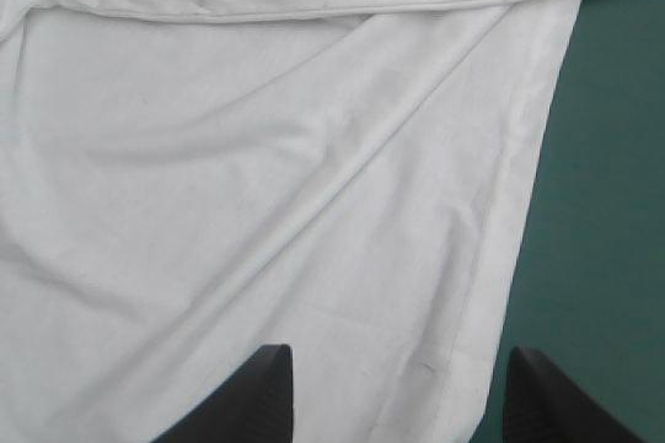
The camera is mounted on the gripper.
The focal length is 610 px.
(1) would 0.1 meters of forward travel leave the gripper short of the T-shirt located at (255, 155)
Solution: Yes
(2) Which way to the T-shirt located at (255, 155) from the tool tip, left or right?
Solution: Left
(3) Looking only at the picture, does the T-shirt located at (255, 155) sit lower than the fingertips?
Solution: No
